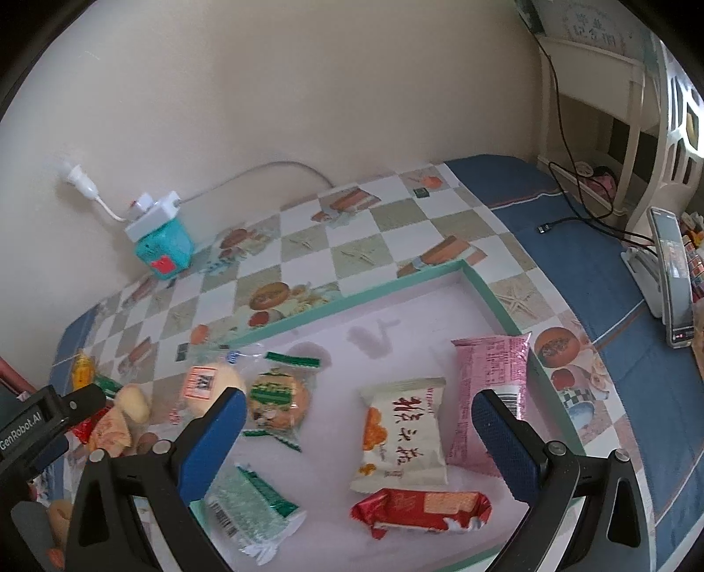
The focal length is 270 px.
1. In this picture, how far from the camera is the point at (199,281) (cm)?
36.3 centimetres or so.
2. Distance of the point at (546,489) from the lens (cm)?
4.5 centimetres from the camera.
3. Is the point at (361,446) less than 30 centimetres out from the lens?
yes
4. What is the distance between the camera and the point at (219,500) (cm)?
Roughly 15.1 centimetres.
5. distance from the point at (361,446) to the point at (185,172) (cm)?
roughly 45.4 centimetres
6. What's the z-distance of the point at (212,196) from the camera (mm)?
Roughly 382 millimetres.
